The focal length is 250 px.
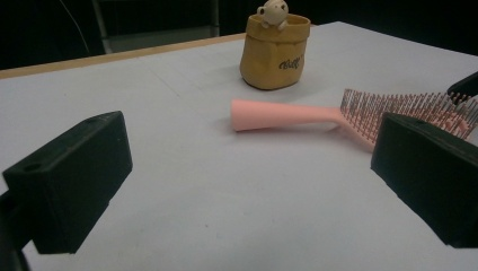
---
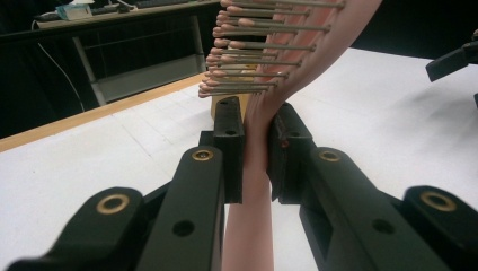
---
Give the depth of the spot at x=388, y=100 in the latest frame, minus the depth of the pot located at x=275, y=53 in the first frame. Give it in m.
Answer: 0.067 m
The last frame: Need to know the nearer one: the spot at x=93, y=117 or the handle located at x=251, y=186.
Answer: the handle located at x=251, y=186
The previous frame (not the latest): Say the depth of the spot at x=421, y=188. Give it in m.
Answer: around 0.070 m
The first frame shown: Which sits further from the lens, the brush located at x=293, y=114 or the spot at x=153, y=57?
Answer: the spot at x=153, y=57
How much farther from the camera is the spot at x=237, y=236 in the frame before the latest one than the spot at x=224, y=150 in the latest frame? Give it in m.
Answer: 0.062 m
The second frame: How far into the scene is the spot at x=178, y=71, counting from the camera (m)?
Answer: around 1.761 m
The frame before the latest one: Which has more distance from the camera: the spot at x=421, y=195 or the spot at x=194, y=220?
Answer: the spot at x=194, y=220
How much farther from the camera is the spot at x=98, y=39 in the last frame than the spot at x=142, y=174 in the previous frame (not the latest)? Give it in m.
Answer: 1.257 m
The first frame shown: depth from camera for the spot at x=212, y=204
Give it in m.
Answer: around 0.169 m
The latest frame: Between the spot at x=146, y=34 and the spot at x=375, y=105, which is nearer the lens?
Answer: the spot at x=375, y=105
